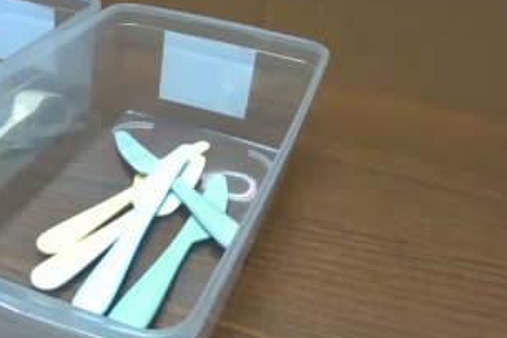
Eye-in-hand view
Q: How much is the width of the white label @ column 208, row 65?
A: I'd estimate 8.0cm.
